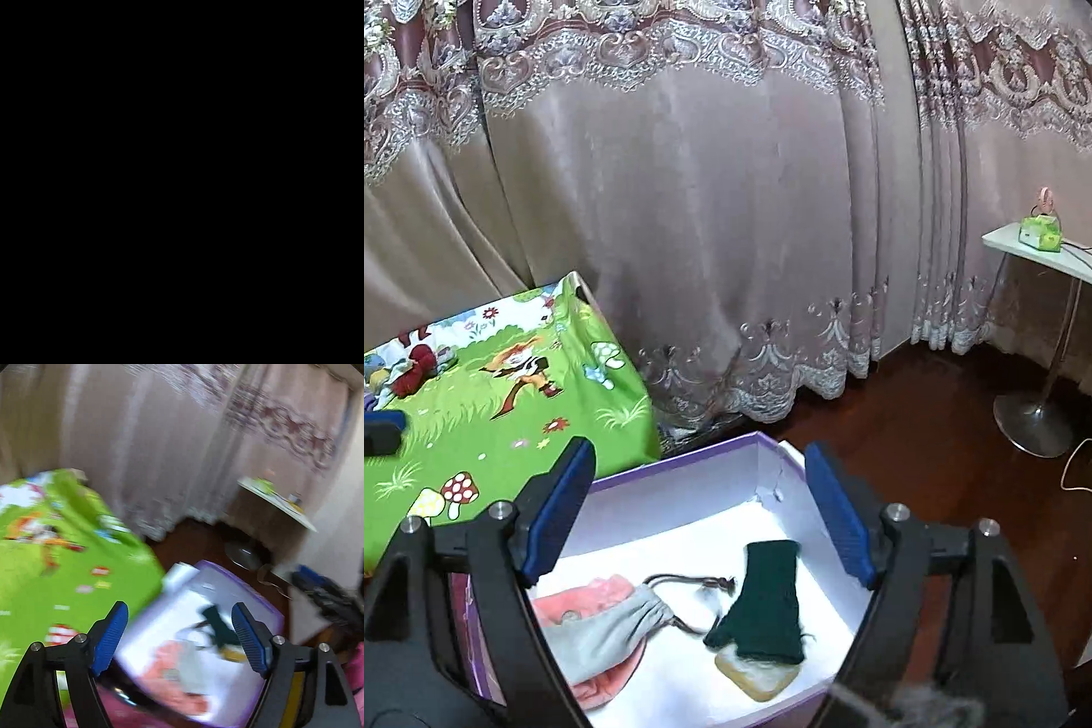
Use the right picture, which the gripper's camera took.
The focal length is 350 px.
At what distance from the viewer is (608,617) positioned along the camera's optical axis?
244 millimetres

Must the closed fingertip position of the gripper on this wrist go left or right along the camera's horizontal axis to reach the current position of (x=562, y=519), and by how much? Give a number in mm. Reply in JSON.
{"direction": "left", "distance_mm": 36}

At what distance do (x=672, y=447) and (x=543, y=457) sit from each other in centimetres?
74.4

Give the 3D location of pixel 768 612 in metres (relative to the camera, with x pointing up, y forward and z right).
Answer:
(-0.234, 0.263, 0.044)

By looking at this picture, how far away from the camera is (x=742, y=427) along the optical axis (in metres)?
1.174

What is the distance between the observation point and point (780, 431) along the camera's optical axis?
1.186 m

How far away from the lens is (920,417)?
1163 millimetres

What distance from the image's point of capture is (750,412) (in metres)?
1.112

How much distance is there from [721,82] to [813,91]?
258 millimetres

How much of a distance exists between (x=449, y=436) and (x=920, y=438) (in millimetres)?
1307

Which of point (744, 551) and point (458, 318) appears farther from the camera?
point (458, 318)

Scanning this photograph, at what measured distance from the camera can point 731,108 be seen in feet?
2.036

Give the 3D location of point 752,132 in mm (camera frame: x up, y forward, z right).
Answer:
(531, 665, 67)

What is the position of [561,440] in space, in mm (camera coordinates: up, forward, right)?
(-92, 362, -192)

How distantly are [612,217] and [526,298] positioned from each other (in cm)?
29.6

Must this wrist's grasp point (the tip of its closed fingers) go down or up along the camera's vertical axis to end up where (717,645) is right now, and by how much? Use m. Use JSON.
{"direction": "down", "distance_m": 0.222}

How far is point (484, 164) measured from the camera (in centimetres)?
50.0

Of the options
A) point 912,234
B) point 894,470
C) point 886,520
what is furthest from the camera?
point 912,234

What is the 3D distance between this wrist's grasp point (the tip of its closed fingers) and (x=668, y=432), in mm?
938

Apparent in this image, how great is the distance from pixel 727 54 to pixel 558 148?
446mm

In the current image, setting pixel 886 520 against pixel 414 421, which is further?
pixel 414 421

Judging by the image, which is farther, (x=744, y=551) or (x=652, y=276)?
(x=652, y=276)

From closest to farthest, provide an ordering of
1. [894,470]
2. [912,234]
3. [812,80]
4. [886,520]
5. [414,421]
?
[886,520]
[414,421]
[812,80]
[894,470]
[912,234]

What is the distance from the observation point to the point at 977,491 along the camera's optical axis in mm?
840

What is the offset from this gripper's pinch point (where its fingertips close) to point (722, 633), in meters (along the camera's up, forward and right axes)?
(-0.213, 0.113, 0.011)

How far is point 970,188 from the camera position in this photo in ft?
3.224

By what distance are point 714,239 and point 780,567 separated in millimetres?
705
